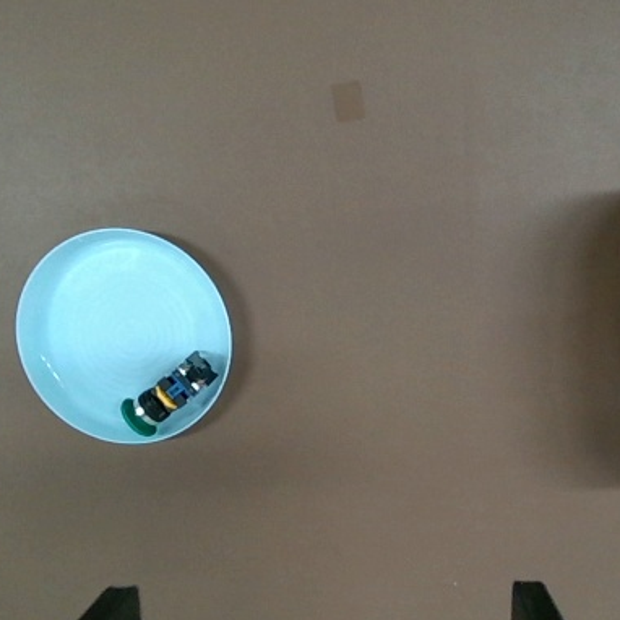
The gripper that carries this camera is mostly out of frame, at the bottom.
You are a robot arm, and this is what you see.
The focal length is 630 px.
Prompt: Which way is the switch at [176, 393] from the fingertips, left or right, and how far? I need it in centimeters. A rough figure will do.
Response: left 15 centimeters

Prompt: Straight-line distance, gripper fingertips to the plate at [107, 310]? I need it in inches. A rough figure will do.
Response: 18 inches

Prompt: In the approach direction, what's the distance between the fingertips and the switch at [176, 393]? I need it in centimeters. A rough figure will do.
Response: 35 centimeters

